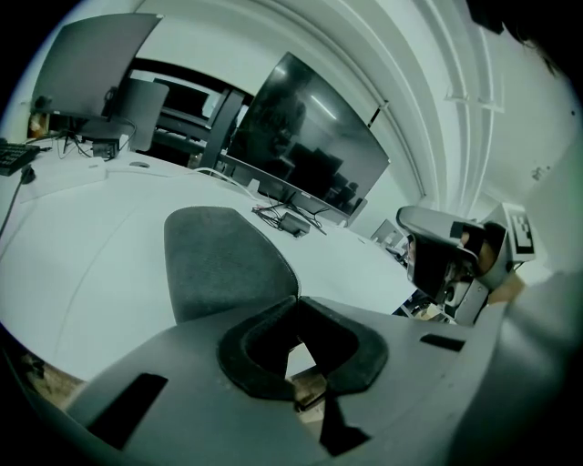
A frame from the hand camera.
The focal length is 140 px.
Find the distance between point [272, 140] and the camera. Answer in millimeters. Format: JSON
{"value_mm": 350}

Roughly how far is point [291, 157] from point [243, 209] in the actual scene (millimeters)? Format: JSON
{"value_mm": 220}

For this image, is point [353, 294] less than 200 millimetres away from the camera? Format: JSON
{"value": false}

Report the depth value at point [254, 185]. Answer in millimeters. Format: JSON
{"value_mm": 527}

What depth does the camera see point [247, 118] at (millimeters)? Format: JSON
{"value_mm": 291}

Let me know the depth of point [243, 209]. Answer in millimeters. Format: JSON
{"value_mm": 388}

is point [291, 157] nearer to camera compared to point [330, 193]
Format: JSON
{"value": true}

